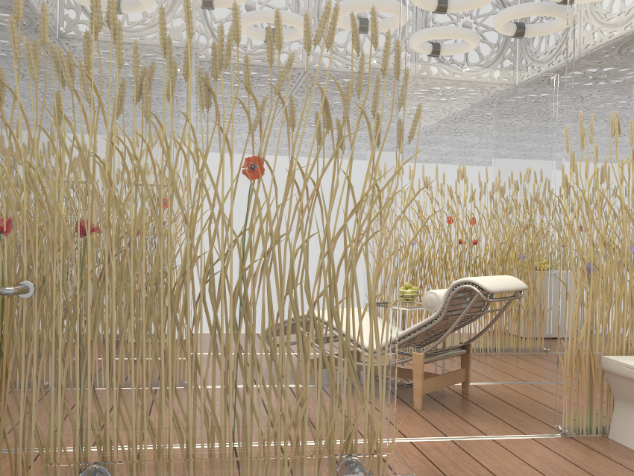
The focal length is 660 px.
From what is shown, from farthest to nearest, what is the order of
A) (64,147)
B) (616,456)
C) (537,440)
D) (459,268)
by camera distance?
(459,268)
(537,440)
(616,456)
(64,147)

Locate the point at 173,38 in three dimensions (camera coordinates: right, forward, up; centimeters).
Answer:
(-41, 188, 57)

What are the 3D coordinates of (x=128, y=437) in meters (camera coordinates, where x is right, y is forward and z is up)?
(-0.53, 1.86, -0.56)

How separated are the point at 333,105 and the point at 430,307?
2.25 metres

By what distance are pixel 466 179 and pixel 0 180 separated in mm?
4776

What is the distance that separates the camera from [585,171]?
137 inches

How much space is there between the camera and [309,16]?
1.95 m

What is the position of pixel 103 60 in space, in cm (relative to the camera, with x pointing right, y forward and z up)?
(-60, 185, 50)

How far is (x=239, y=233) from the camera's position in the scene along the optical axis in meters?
1.91

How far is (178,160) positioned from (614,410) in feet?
9.15

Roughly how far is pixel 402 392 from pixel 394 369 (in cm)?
252

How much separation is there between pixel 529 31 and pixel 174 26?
5.21 metres

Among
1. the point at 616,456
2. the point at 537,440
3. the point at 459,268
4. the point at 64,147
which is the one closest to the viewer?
the point at 64,147

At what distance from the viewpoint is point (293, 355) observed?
6.38ft

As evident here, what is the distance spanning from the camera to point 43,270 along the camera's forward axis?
182 centimetres

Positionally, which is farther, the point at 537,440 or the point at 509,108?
the point at 509,108

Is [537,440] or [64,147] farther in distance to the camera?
[537,440]

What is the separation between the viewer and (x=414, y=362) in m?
3.97

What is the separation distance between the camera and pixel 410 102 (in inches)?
233

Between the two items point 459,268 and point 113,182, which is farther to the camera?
point 459,268

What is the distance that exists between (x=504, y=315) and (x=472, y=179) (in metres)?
1.29

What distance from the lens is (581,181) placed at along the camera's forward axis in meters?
3.48

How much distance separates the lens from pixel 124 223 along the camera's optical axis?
1857 mm
